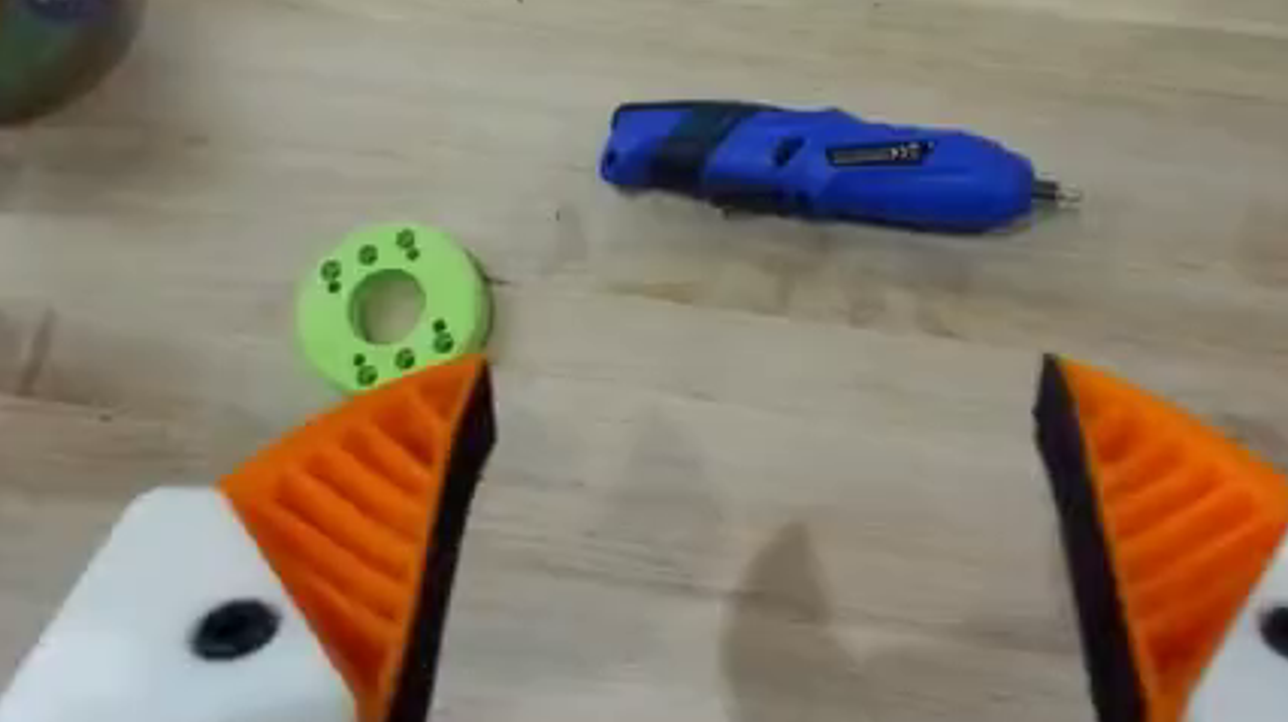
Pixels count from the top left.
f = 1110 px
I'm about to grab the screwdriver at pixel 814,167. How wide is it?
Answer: Roughly 5.2 centimeters
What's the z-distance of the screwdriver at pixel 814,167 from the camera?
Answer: Roughly 51.2 centimeters
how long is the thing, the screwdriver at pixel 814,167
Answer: Roughly 22.2 centimeters
